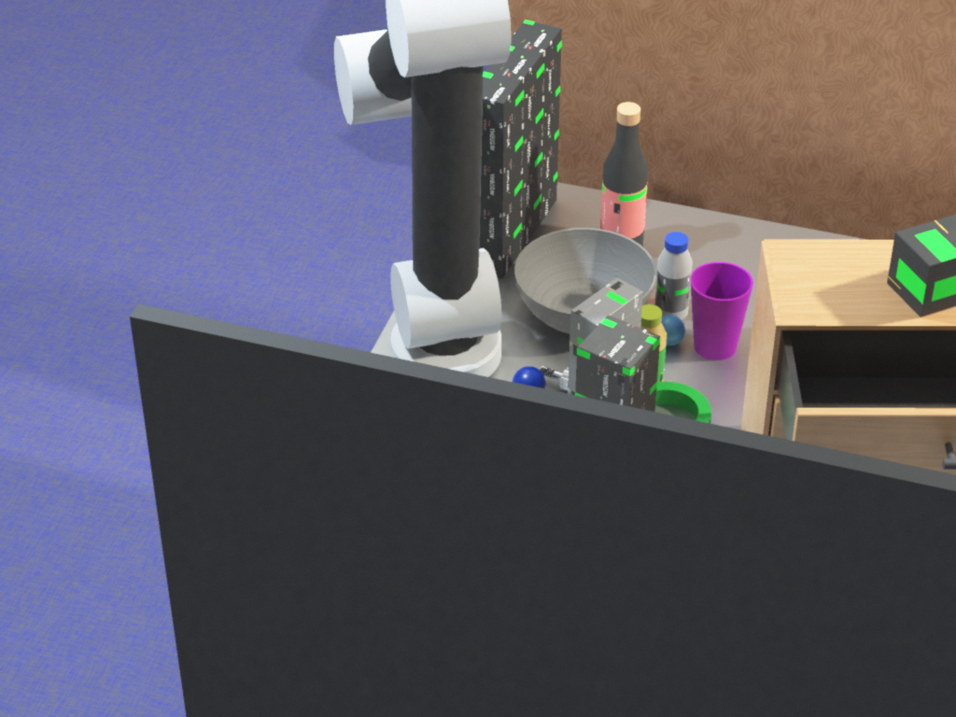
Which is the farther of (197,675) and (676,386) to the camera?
(676,386)

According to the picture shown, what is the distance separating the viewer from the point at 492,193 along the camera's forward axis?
271.2cm

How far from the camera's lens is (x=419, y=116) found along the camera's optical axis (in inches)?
93.72

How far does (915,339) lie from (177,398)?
33.11 inches

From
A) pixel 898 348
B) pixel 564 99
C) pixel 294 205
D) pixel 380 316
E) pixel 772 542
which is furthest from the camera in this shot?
pixel 294 205

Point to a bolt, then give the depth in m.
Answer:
[556, 375], 2.619 m

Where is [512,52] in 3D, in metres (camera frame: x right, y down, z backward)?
(0.045, -0.400, -2.704)

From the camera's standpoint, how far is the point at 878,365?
232.9 cm

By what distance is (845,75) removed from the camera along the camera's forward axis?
2867mm

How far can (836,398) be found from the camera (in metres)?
2.31

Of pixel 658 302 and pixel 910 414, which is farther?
pixel 658 302

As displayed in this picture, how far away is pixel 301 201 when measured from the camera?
436.8 centimetres

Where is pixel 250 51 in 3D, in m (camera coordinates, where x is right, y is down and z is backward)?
(-0.530, -0.715, -4.816)

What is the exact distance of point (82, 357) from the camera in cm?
398.2

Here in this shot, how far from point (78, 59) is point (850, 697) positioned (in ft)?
10.73

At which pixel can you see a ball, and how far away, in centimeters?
(673, 329), 266.5 centimeters

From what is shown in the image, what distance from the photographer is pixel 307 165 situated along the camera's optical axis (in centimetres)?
446.7

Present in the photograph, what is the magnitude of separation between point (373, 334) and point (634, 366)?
170.5 cm

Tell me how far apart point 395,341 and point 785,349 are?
57.9 centimetres
